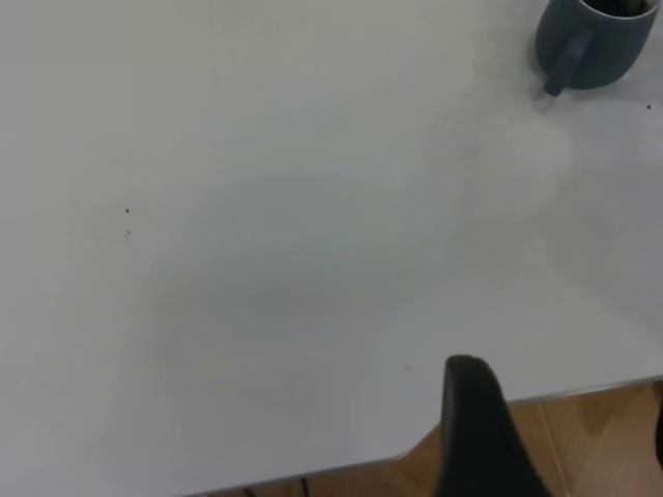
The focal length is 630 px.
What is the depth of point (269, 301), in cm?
50.8
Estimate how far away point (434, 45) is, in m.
0.622
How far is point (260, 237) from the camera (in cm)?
53.2
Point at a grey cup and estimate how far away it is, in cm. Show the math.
Position in the image: (598, 42)
Endpoints: (535, 48), (642, 48)
Apparent span = 642 - 535 = 107 px
True span ~ 9.3 cm
Distance from the camera = focal length * true span / apparent span = 630 * 9.3 / 107 = 54.8 cm
